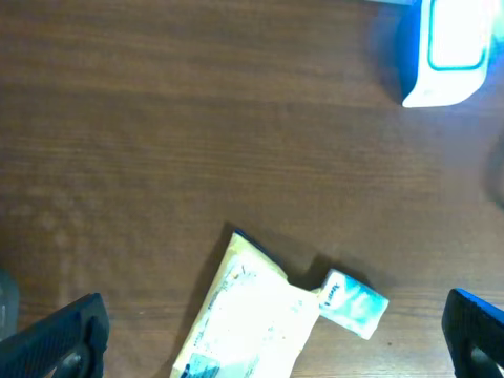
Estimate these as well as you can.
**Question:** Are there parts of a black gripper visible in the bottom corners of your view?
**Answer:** Yes, dark gripper parts show in both bottom corners.

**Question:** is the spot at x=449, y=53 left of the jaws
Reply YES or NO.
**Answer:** NO

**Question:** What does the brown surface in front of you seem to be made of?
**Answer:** It seems to be made of wood, or something with a wood-grain finish.

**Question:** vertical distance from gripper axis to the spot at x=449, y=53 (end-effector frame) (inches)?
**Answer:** up 1.7

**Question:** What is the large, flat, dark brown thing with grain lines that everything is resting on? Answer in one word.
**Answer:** Table

